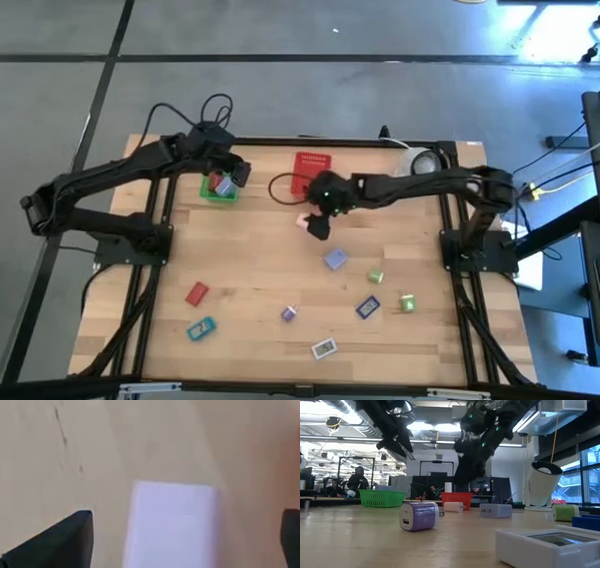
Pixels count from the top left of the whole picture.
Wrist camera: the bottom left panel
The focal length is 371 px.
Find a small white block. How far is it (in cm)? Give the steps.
Pixel: (172, 534)
Edges: (125, 549), (218, 555)
Apparent size = √((218 − 125)² + (555 − 549)²) = 93 px
Real size ≈ 4.0 cm
Depth = focal length × real size ÷ apparent size = 371 × 4.0 ÷ 93 = 16.0 cm
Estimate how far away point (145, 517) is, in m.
0.161
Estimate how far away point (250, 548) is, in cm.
17.8
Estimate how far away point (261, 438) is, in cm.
19.4
